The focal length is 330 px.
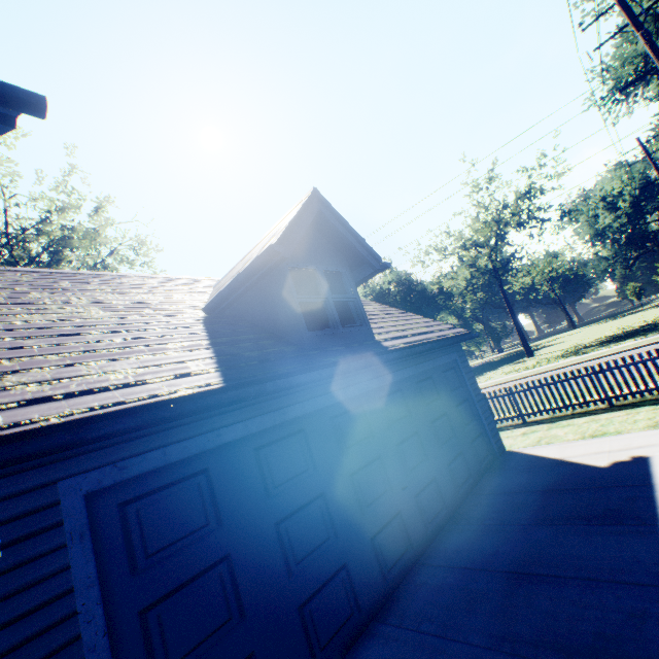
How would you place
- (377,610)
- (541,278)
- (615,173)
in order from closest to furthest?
(377,610) < (615,173) < (541,278)

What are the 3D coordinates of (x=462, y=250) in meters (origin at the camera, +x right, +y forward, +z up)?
(18.16, 44.88, 10.73)

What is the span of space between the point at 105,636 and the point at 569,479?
24.4ft

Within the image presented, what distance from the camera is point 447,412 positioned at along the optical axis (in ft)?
26.0

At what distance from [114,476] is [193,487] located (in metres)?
0.78

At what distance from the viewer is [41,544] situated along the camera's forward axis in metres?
2.58

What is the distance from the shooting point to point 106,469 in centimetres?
303

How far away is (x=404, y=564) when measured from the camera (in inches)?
203

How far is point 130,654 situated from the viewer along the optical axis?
2.72m

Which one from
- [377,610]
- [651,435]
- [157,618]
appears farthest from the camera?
[651,435]

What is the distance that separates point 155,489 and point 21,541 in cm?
99

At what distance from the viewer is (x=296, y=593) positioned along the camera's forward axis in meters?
3.84

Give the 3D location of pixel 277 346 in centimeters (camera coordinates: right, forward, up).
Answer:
(-88, 555, -29)

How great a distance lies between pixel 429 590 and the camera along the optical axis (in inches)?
181

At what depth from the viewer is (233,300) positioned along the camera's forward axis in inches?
253

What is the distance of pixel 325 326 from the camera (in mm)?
6566

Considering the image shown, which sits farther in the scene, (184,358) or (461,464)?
(461,464)

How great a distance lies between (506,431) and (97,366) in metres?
11.7

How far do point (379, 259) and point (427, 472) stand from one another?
15.0ft

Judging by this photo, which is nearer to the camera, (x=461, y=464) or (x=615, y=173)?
(x=461, y=464)

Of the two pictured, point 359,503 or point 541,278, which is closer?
point 359,503

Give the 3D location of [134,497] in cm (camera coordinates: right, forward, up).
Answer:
(-185, 313, -160)

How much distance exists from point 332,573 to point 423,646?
124 centimetres
